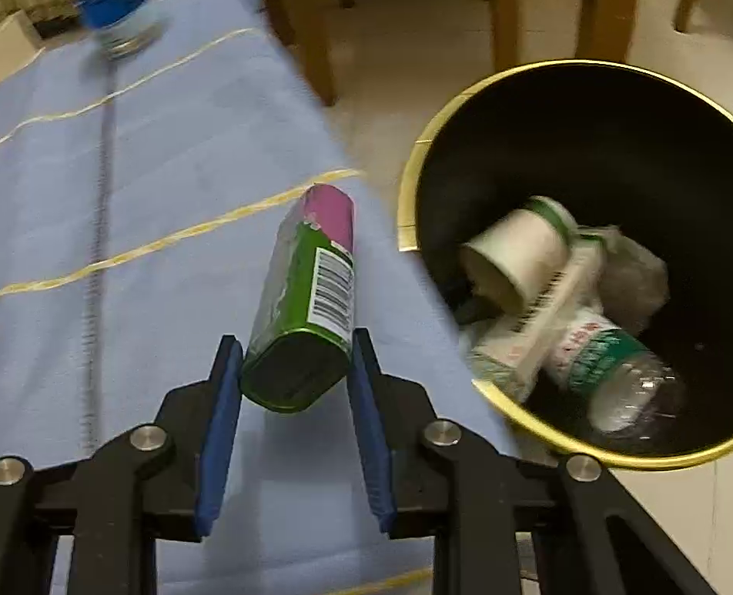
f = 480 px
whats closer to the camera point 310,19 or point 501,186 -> point 501,186
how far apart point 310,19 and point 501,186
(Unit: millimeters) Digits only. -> 615
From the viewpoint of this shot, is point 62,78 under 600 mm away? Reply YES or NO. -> YES
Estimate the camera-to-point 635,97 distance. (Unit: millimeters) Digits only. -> 260
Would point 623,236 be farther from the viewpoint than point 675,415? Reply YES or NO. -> YES
